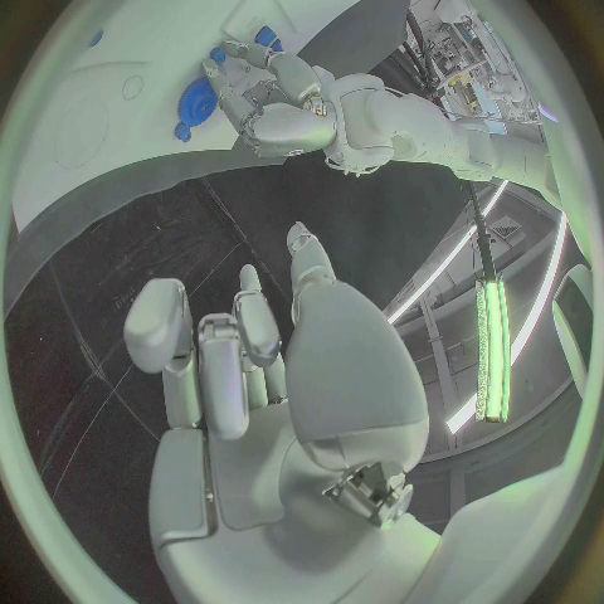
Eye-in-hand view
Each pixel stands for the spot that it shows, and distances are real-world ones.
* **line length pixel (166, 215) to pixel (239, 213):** 36.9 cm.
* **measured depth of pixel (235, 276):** 83.3 cm.
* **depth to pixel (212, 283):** 75.0 cm.
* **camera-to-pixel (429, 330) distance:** 212.0 cm.
